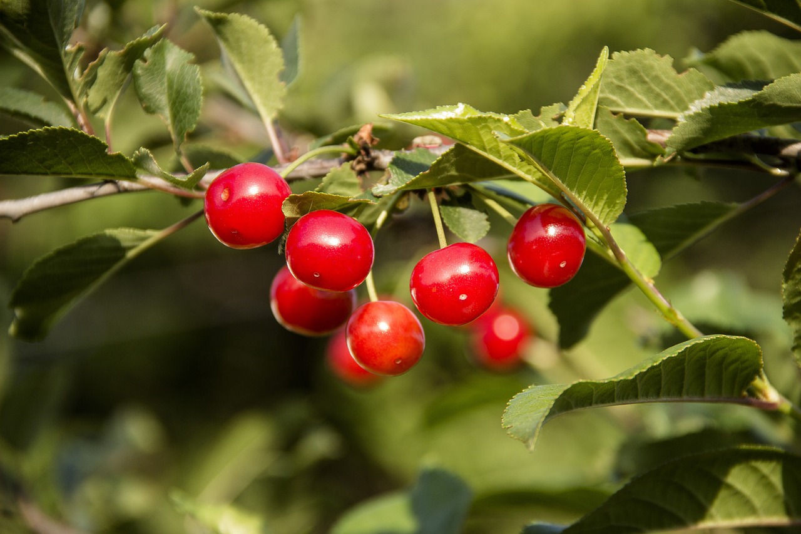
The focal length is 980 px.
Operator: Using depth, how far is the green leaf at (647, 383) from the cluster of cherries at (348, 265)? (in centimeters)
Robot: 6.1 cm
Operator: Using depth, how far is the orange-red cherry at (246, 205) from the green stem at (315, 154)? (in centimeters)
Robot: 2.6 cm
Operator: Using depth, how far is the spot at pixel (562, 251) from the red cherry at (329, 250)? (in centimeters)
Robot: 4.5 cm
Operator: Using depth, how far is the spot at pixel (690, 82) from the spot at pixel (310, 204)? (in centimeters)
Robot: 8.7 cm
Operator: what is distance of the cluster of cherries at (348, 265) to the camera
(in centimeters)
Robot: 18.9 cm
